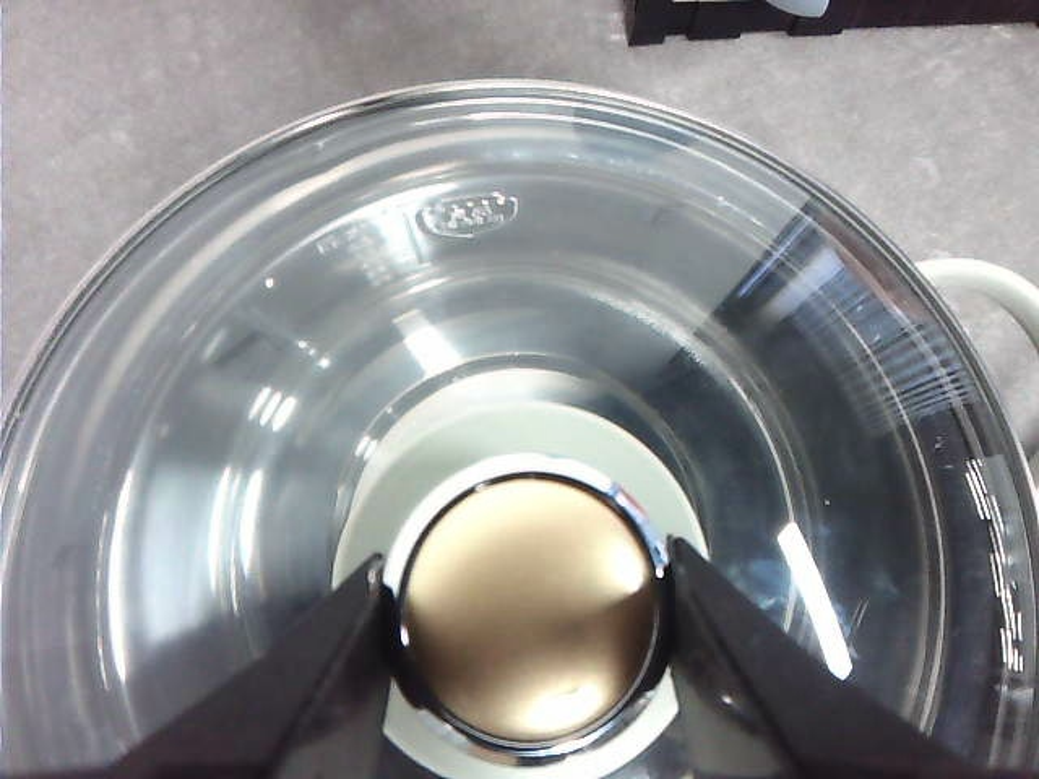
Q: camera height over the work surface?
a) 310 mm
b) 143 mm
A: a)
